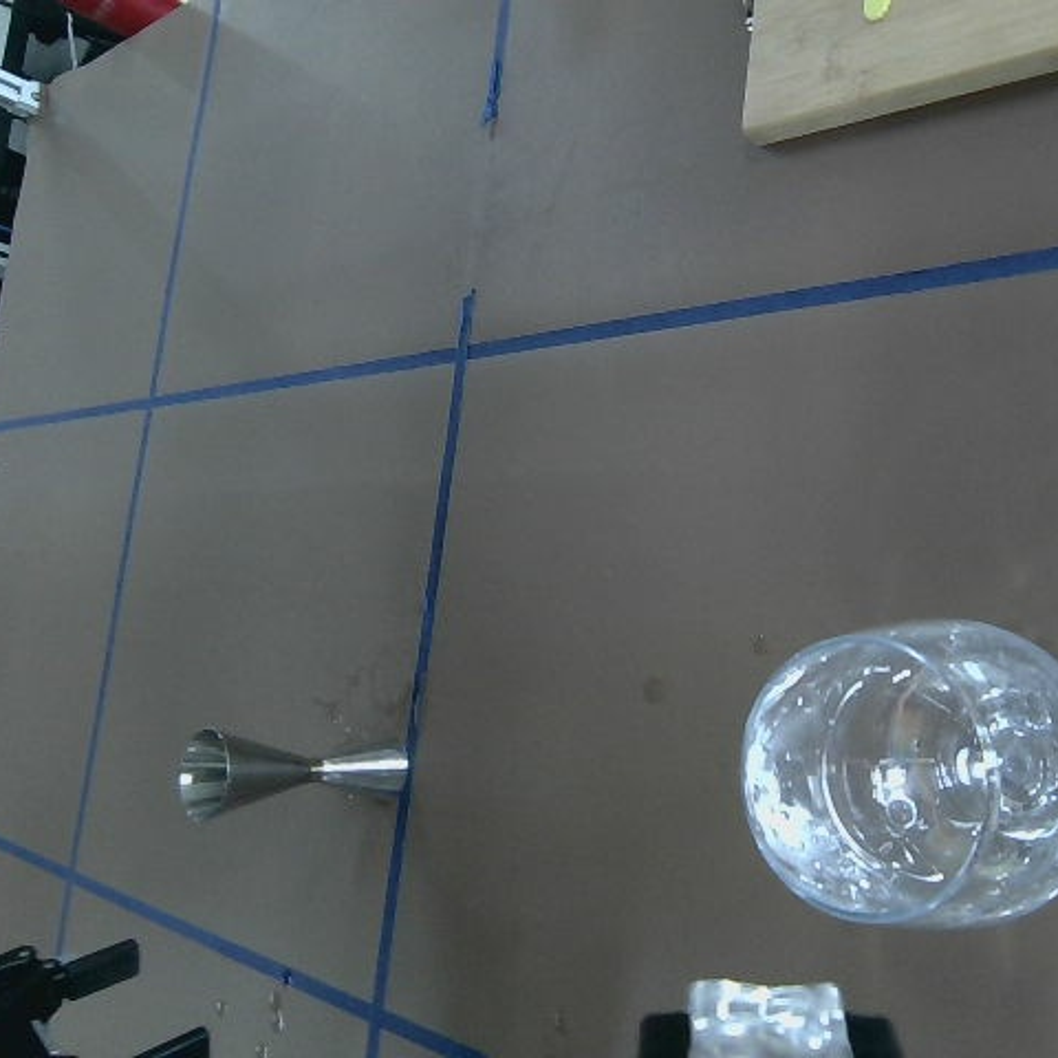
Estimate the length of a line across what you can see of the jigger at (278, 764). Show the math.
Real size ≈ 12.3 cm
Edge pixels: (179, 778), (399, 748)
Size in pixels = √((399 - 179)² + (778 - 748)²) = 222 px
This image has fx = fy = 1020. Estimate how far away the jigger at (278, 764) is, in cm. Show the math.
Distance from the camera = focal length × real size / size in pixels = 1020 × 12.3 / 222 = 56.5 cm
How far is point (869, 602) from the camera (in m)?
0.447
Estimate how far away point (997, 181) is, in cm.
44.3
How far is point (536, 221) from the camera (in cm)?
62.0
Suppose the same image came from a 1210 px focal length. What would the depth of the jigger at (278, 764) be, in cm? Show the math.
Distance from the camera = focal length × real size / size in pixels = 1210 × 12.3 / 222 = 67.0 cm
